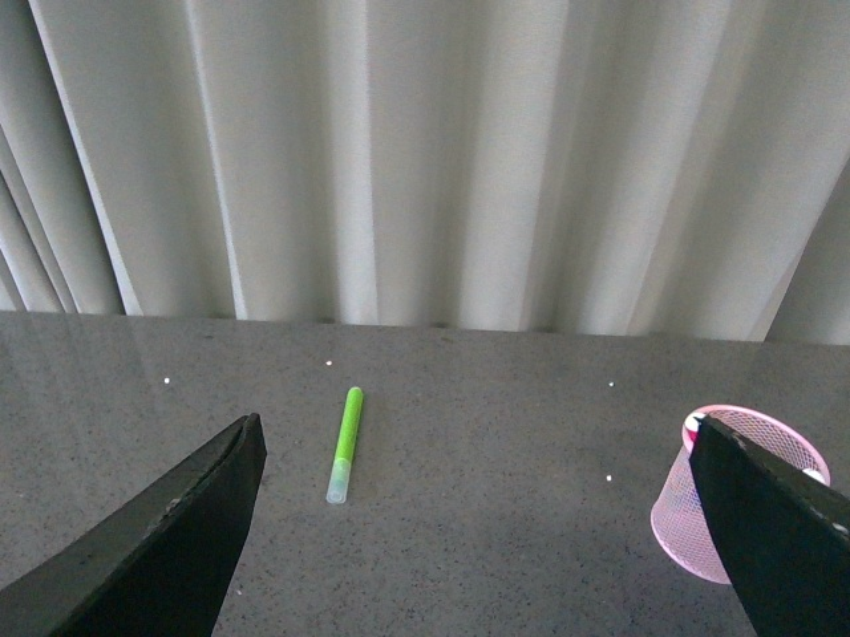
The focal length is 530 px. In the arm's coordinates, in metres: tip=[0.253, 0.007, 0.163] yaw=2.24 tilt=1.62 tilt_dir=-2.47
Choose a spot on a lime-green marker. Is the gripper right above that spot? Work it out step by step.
Lime-green marker: pixel (338, 487)
Where the gripper would land: below the picture
Offset right in the picture ≈ -0.072 m
Offset up in the picture ≈ 0.244 m
Picture right, in the arm's axes = (cos(yaw), sin(yaw)) = (cos(2.24), sin(2.24)) = (-0.620, 0.784)
Picture up, in the arm's axes = (-sin(yaw), cos(yaw)) = (-0.784, -0.620)
Move = offset right × picture right + offset up × picture up = -0.072 × (-0.620, 0.784) + 0.244 × (-0.784, -0.620) = (-0.147, -0.208) m
New position = tip + move = (0.253, 0.007) + (-0.147, -0.208) = (0.106, -0.201) m
Distance to move = √((-0.147)² + (-0.208)²) = 0.255 m
Lined up (within 0.02 m)? 0.255 ≥ 0.02, so no
